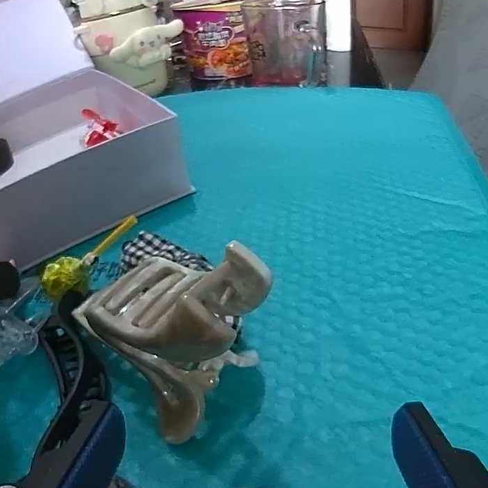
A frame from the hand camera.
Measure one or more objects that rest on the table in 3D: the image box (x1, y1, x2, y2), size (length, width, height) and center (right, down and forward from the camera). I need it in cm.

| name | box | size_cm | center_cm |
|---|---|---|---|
| beige plastic hair clip | [74, 241, 272, 444] | [6.5, 4.0, 7.7] | [-2.0, 3.7, 13.9] |

